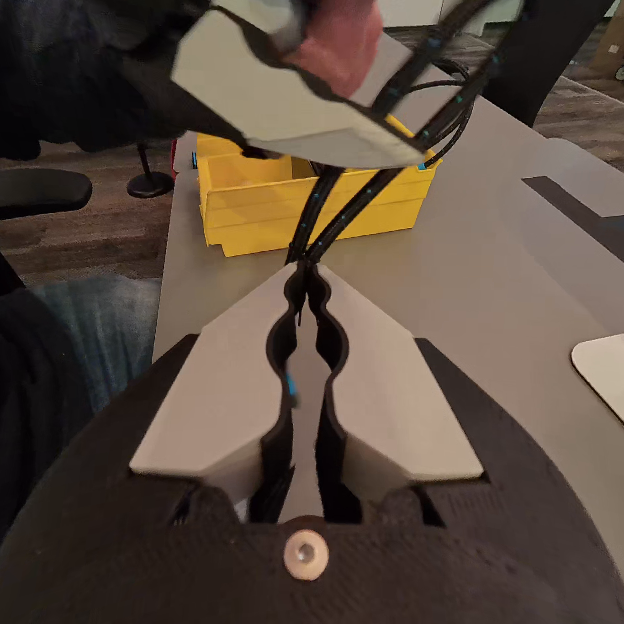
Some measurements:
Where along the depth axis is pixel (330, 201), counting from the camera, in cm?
about 44 cm
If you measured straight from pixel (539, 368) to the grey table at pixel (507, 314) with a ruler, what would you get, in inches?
about 3 in
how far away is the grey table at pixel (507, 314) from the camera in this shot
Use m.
about 0.41 m
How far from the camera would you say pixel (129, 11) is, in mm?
about 129 mm
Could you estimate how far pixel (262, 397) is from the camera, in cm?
about 8 cm
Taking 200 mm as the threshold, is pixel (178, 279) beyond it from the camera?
yes
